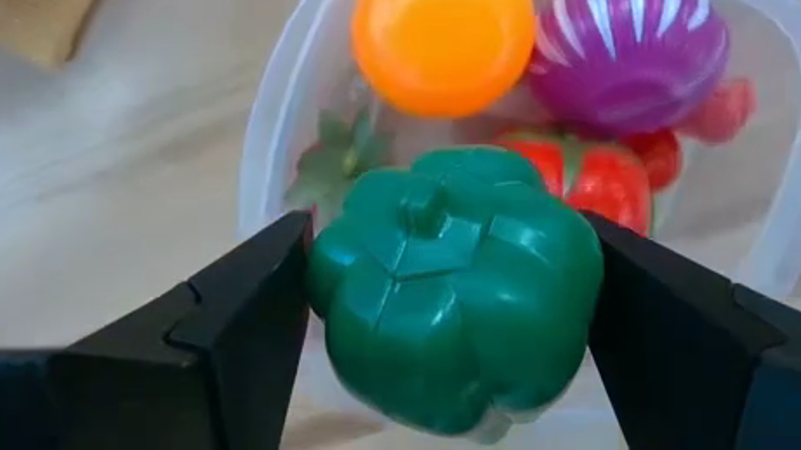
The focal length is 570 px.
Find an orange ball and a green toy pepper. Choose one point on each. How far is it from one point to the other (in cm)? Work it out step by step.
Orange ball: pixel (442, 21), depth ≈ 15.2 cm
Green toy pepper: pixel (459, 285), depth ≈ 7.9 cm
Difference in the image plane ≈ 5.3 cm
Depth difference = 15.2 - 7.9 = 7.3 cm
Distance = √(difference in the image plane² + depth difference²) = √(5.3² + 7.3²) = 9.0 cm
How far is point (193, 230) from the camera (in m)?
0.212
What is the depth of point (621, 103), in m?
0.160
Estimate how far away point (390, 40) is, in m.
0.156
